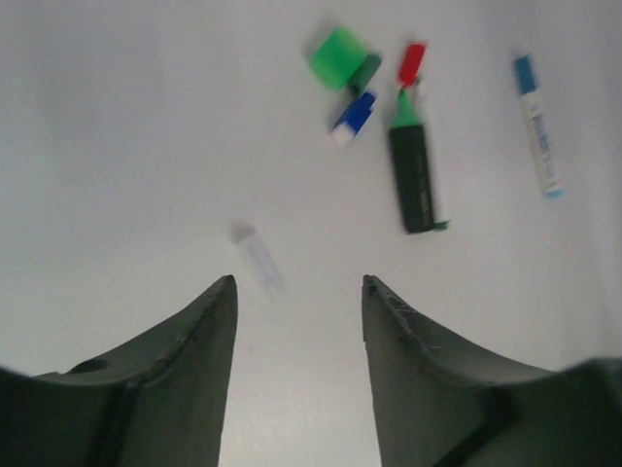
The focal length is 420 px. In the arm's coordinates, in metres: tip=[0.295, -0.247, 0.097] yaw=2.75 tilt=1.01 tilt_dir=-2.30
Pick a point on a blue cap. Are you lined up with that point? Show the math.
Blue cap: at (523, 67)
Going straight down, the gripper lands at: (221, 273)
Gap right in the picture ≈ 0.254 m
Gap up in the picture ≈ 0.164 m
Picture right, in the arm's axes = (cos(yaw), sin(yaw)) = (cos(2.75), sin(2.75)) = (-0.924, 0.382)
Picture up, in the arm's axes = (-sin(yaw), cos(yaw)) = (-0.382, -0.924)
Move = gap right × picture right + gap up × picture up = 0.254 × (-0.924, 0.382) + 0.164 × (-0.382, -0.924) = (-0.297, -0.055) m
New position = tip + move = (0.295, -0.247) + (-0.297, -0.055) = (-0.002, -0.302) m
Length of the move = √((-0.297)² + (-0.055)²) = 0.302 m
Lined up (within 0.02 m)? 0.302 ≥ 0.02, so no
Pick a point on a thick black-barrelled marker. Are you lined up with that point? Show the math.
Thick black-barrelled marker: at (408, 141)
Going straight down, the gripper lands at: (221, 273)
Gap right in the picture ≈ 0.123 m
Gap up in the picture ≈ 0.085 m
Picture right, in the arm's axes = (cos(yaw), sin(yaw)) = (cos(2.75), sin(2.75)) = (-0.924, 0.382)
Picture up, in the arm's axes = (-sin(yaw), cos(yaw)) = (-0.382, -0.924)
Move = gap right × picture right + gap up × picture up = 0.123 × (-0.924, 0.382) + 0.085 × (-0.382, -0.924) = (-0.146, -0.032) m
New position = tip + move = (0.295, -0.247) + (-0.146, -0.032) = (0.149, -0.279) m
Length of the move = √((-0.146)² + (-0.032)²) = 0.149 m
Lined up (within 0.02 m)? 0.149 ≥ 0.02, so no
